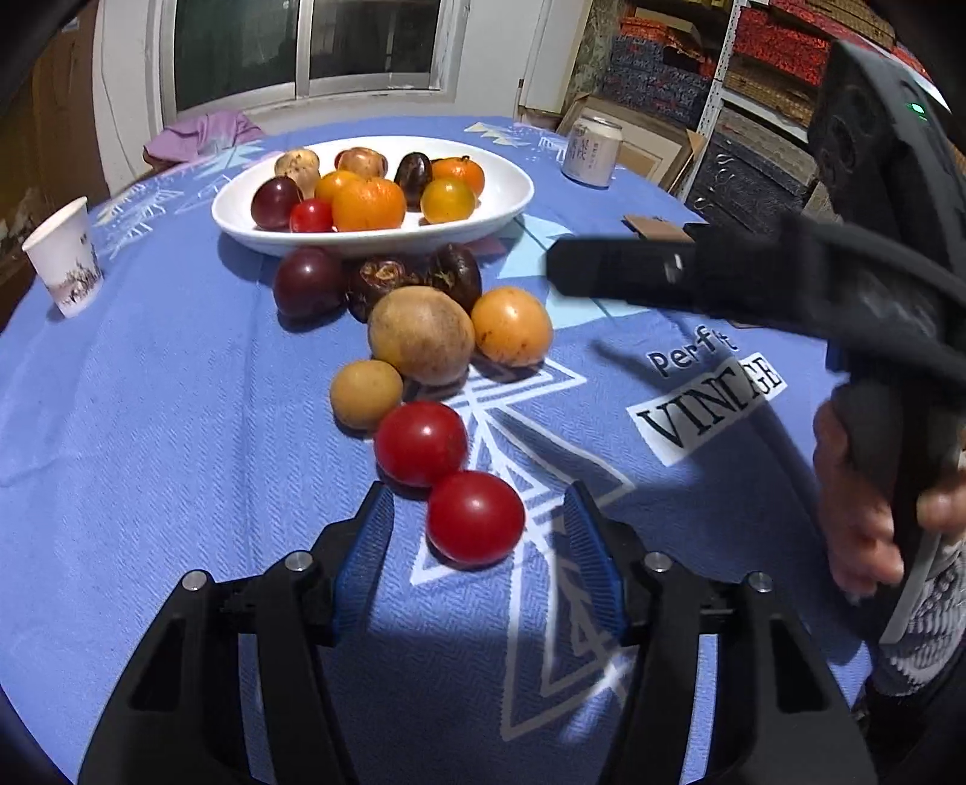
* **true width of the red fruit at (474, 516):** 30 mm
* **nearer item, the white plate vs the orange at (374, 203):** The orange
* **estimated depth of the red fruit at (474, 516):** 104 mm
